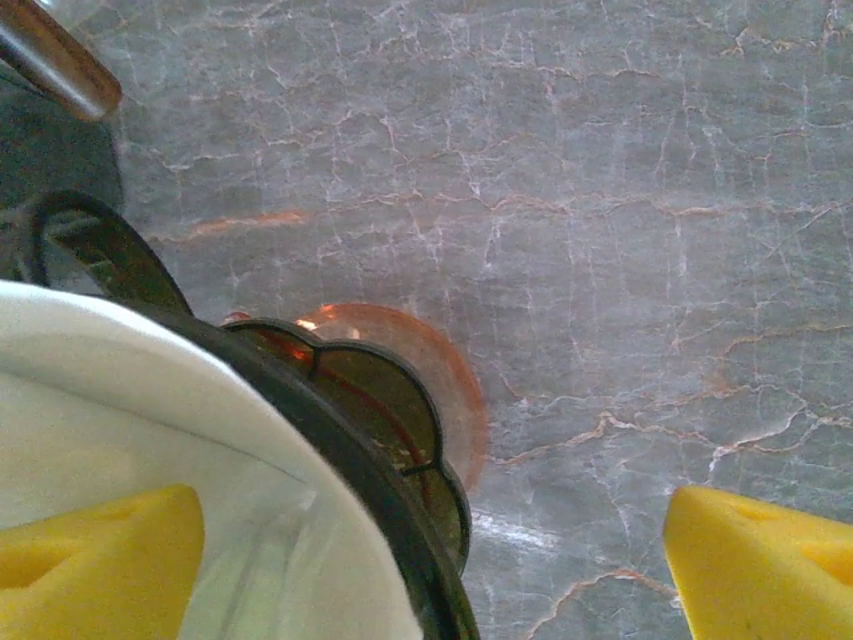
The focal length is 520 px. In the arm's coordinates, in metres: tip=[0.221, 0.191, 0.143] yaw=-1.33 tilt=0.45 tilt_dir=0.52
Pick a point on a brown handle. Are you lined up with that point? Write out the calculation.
Brown handle: at (36, 46)
Spot straight below the gripper: (453, 449)
Gap right in the picture ≈ -0.142 m
Gap up in the picture ≈ 0.123 m
Picture right, in the arm's axes = (cos(yaw), sin(yaw)) = (cos(-1.33), sin(-1.33)) = (0.238, -0.971)
Picture up, in the arm's axes = (-sin(yaw), cos(yaw)) = (0.971, 0.238)
Move = gap right × picture right + gap up × picture up = -0.142 × (0.238, -0.971) + 0.123 × (0.971, 0.238) = (0.086, 0.167) m
New position = tip + move = (0.221, 0.191) + (0.086, 0.167) = (0.307, 0.358) m
Distance to move = √(0.086² + 0.167²) = 0.188 m
Lined up (within 0.02 m)? 0.188 ≥ 0.02, so no
